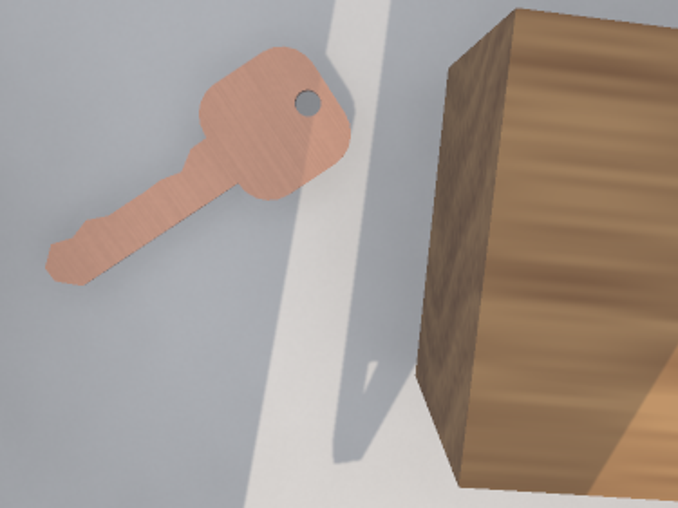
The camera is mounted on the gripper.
Depth estimate for pixel (53, 384), please. Give it in cm.
13.2
Pixel (391, 353) closer than 22 cm to the lens? (yes/no)
yes
Estimate how far from the lens the key at (230, 154) is. Give it in cm.
12.6
What depth would a depth sensor at the camera report for pixel (429, 51)? Give it in cm.
12.7
What is the distance between the camera and pixel (152, 290)? Give it in cm.
13.1
What's the distance to pixel (248, 326) from the camera position? Give it in cm.
13.2
What's the distance to pixel (328, 272) from the camera position? Give it in cm.
13.1
